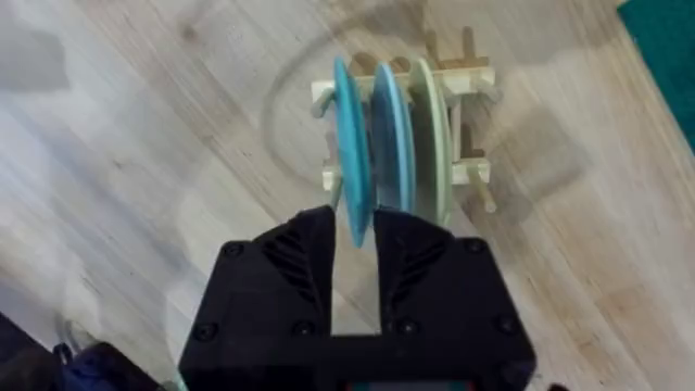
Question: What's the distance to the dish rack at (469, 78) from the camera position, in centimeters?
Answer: 27.2 cm

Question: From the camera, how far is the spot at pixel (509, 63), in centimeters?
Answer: 27.8 cm

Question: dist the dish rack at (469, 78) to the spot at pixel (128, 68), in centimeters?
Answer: 25.2 cm

